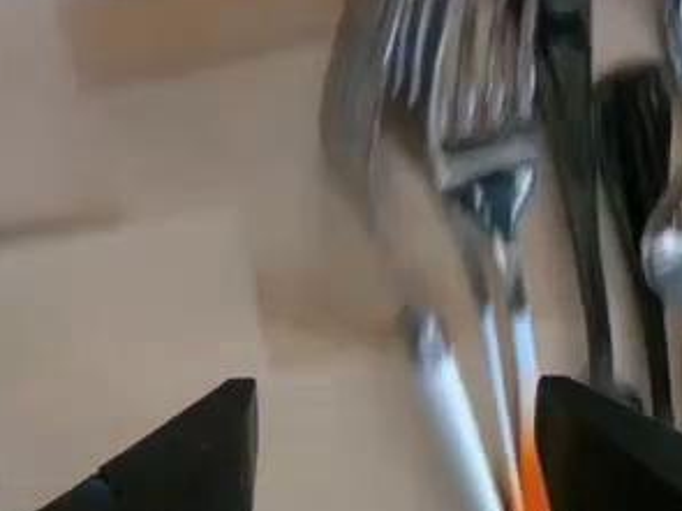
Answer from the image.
Query: Say which is nearer to the lens: the spot at pixel 72,45 or the spot at pixel 602,172.
Result: spot at pixel 72,45
Query: Would the spot at pixel 86,49 be more than 0.06 m from the camera in this shot?
Result: Yes
Query: From this vantage point, how far off is the spot at pixel 267,72, in m? Digits only.
Result: 0.142
Query: The spot at pixel 636,31 — depth, in m? Digits only.
Result: 0.150
Query: distance from camera to the spot at pixel 160,10, in m? Digits only.
Result: 0.133
